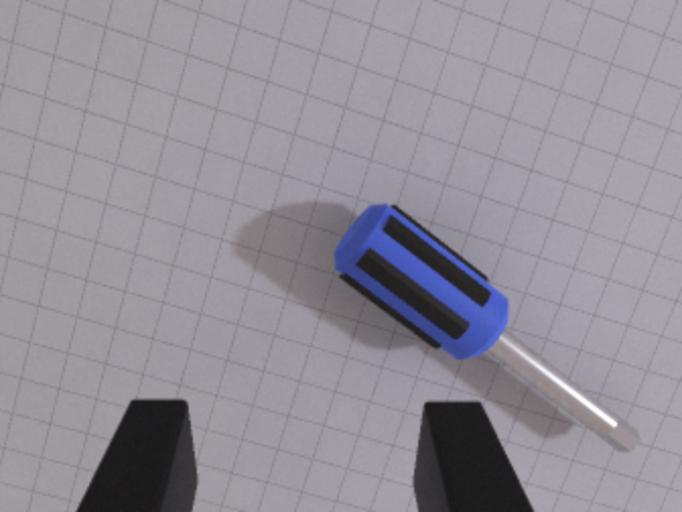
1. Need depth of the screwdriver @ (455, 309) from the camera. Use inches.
6.4 in
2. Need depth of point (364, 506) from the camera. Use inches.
7.4 in
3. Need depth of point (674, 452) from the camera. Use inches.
7.9 in
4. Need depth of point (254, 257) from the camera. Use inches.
7.1 in
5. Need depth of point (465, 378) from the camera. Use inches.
7.5 in
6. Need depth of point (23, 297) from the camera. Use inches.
6.8 in
